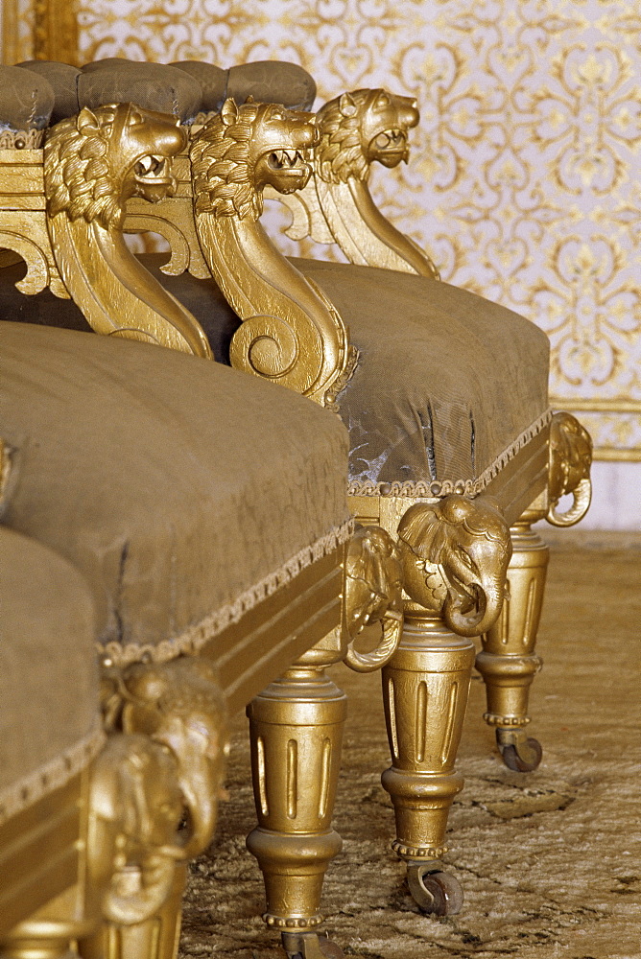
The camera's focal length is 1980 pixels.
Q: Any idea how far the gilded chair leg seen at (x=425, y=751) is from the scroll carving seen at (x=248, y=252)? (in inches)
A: 18.3 in
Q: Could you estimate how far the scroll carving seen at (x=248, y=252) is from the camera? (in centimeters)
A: 165.6 cm
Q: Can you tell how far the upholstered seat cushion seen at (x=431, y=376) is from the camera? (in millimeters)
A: 1635 mm
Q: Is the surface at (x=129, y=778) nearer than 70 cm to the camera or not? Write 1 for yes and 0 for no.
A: 0
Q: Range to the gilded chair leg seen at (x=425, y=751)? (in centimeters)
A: 174.3 cm
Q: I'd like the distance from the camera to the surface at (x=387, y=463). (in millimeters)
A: 1634 mm
